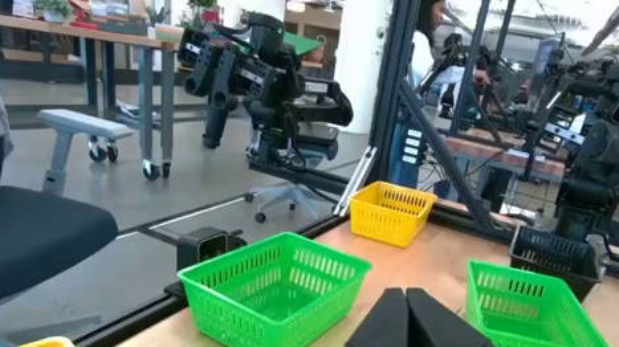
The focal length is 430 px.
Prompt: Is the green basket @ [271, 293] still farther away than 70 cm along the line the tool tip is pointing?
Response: No

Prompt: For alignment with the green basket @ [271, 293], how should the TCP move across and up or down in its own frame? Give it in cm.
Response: left: 11.7, down: 16.8

